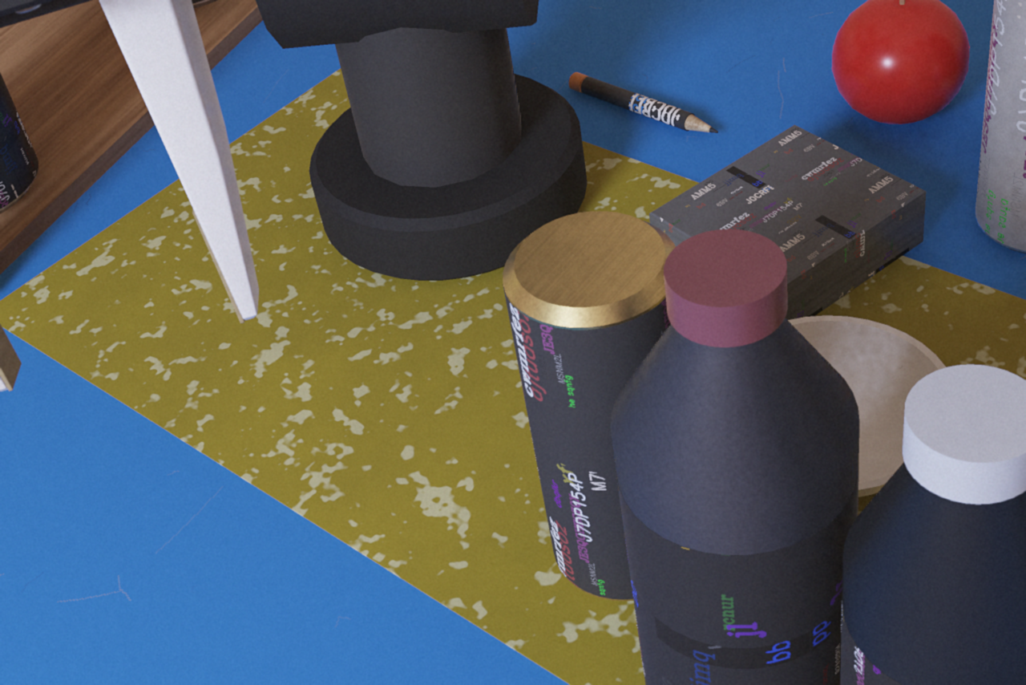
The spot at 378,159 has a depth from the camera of 64.3 cm.
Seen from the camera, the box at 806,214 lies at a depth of 59.9 cm.
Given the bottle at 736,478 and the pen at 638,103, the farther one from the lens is the pen.
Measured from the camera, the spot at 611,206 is 66.9 cm away.
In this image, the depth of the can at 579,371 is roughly 42.5 cm.
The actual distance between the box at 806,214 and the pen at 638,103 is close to 14.7 cm.
